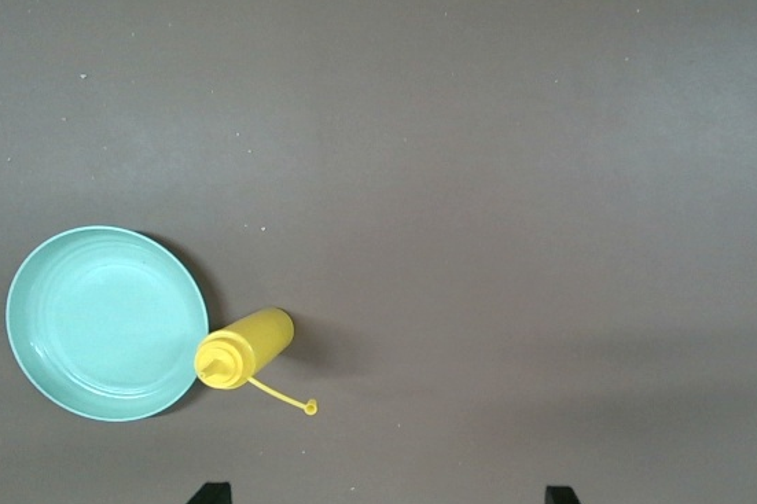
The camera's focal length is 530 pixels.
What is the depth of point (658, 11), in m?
0.516
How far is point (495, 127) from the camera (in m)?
0.529
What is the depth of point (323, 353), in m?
0.559
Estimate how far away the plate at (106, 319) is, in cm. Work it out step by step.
Physical size ≈ 19.7 cm
Opposite edges: (82, 414), (128, 231)
Size in the image = √((128 − 82)² + (414 − 231)²) = 189 px
Depth = focal length × physical size / size in the image = 530 × 19.7 / 189 = 55.2 cm
